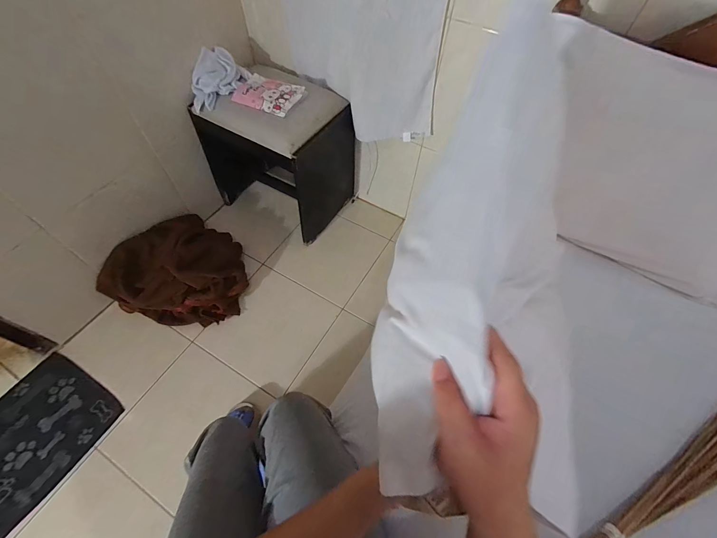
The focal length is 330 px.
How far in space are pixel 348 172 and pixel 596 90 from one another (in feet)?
2.992

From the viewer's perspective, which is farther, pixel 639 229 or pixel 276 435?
pixel 639 229

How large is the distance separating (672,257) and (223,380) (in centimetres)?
127.4

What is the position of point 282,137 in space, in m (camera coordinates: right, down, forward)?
(-0.254, -0.435, 1.090)

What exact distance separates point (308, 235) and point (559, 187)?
36.11 inches

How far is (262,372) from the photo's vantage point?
1147mm

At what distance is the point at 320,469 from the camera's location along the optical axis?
503 mm

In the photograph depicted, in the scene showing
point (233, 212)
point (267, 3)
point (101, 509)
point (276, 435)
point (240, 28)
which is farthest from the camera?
point (233, 212)

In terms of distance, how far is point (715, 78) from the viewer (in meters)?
0.577

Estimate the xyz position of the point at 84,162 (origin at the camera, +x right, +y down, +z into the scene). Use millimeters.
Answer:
(-829, -320, 996)

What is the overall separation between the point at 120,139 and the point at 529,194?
4.083 feet

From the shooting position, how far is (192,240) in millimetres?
1205

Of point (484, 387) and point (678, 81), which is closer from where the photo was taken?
point (484, 387)

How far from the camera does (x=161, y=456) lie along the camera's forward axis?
39.60 inches

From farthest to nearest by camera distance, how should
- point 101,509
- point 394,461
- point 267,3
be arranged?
point 267,3 > point 101,509 > point 394,461

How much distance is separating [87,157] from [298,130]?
0.641 metres

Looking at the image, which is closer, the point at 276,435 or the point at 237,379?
the point at 276,435

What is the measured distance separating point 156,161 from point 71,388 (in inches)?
32.20

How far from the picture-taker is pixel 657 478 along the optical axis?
0.519 meters

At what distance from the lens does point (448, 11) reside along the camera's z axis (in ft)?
2.777

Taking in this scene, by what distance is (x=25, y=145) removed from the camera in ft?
2.672

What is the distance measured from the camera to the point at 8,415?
1.023m

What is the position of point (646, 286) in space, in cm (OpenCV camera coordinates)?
(62.8, 3.8, 72.0)
